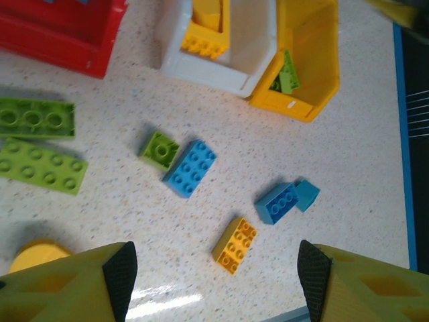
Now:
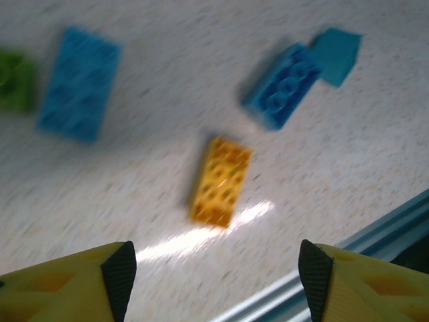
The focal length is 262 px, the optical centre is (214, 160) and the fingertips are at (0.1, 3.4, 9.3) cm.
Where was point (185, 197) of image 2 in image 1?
[212, 247]
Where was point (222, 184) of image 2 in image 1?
[239, 245]
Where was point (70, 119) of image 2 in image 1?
[184, 181]
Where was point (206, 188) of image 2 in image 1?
[230, 244]
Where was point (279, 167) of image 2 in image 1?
[263, 247]
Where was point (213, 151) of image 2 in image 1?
[239, 224]
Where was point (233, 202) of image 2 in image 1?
[241, 258]
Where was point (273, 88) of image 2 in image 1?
[274, 201]
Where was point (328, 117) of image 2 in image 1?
[294, 227]
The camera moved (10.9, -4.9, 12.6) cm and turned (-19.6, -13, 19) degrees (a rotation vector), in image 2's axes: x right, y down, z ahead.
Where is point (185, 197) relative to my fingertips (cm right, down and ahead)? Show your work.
In image 1: (212, 247)
Lens distortion: small
With the camera's turn undone = (212, 247) rotated by (19.6, 13, -19) degrees = (284, 143)
Shift in x = 284 - 185 = 99 px
Pixels from centre = 284 - 214 = 70 px
Depth = (focal length · move right - pixels from centre · move ahead) / shift = (262 · 10.9 - 70 · 12.6) / 99 = (2855.8 - 882) / 99 = 1973.8 / 99 = 19.9 cm
Right of the camera = (x - centre x) · depth / focal length = (185 - 214) · 19.9 / 262 = -2.2 cm
Down from the camera = (y - centre y) · depth / focal length = (197 - 160) · 19.9 / 262 = 2.8 cm
From the fingertips = (right, down, depth) - fingertips = (-2.2, 2.8, 19.9) - (0.1, 3.4, 9.3) = (-2.3, -0.6, 10.6) cm
Between the fingers? no
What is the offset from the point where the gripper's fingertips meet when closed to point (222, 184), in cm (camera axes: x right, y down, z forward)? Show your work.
In image 1: (239, 245)
Lens distortion: small
With the camera's turn undone = (239, 245) rotated by (19.6, 13, -19) degrees = (311, 133)
Shift in x = 311 - 222 = 89 px
Pixels from centre = 311 - 214 = 97 px
Depth = (focal length · move right - pixels from centre · move ahead) / shift = (262 · 10.9 - 97 · 12.6) / 89 = (2855.8 - 1222.2) / 89 = 1633.6 / 89 = 18.4 cm
Right of the camera = (x - centre x) · depth / focal length = (222 - 214) · 18.4 / 262 = 0.6 cm
Down from the camera = (y - centre y) · depth / focal length = (184 - 160) · 18.4 / 262 = 1.7 cm
From the fingertips = (right, down, depth) - fingertips = (0.6, 1.7, 18.4) - (0.1, 3.4, 9.3) = (0.5, -1.7, 9.1) cm
Between the fingers? no
